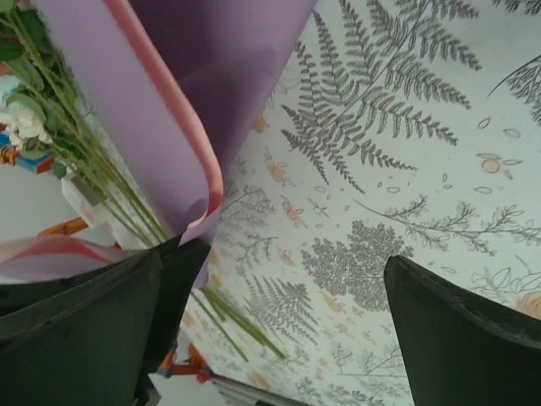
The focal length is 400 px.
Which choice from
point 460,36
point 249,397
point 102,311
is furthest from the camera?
point 249,397

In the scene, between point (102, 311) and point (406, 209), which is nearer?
point (102, 311)

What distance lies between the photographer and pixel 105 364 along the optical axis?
0.333ft

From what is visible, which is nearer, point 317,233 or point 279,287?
point 317,233

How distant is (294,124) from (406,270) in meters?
0.160

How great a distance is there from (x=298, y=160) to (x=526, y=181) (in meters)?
0.142

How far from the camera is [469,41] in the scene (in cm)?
16.5

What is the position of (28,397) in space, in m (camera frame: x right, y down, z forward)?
(-0.043, 0.035, 0.071)

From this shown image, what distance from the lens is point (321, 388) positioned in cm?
47.1

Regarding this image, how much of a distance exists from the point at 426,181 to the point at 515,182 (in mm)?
44

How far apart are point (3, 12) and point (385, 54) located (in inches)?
17.36

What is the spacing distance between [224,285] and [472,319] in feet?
1.457

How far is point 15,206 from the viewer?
0.778m

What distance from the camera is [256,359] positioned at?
0.579 meters

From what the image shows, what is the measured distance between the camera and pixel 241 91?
0.265 m

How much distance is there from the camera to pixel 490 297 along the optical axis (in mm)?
227

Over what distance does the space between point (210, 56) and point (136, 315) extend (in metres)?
0.190

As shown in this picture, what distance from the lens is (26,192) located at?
792 mm

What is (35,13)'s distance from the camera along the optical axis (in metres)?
0.461

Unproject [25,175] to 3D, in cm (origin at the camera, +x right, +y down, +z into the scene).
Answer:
(-48.8, -5.6, 79.8)

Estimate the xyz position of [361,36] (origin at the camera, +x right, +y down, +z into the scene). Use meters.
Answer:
(0.045, -0.083, 0.198)

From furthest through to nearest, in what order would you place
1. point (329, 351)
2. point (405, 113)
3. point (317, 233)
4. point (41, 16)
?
point (41, 16) → point (329, 351) → point (317, 233) → point (405, 113)

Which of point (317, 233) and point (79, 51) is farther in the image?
point (317, 233)
